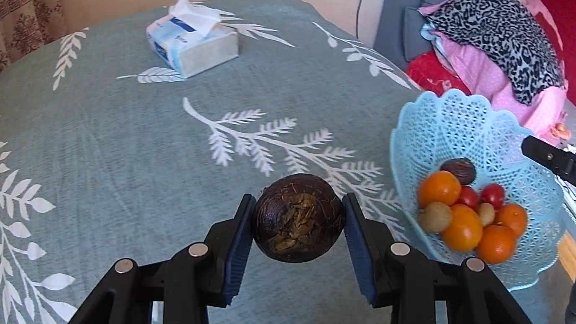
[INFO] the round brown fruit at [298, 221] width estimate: 3.9 cm
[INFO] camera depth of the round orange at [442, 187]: 19.0 cm
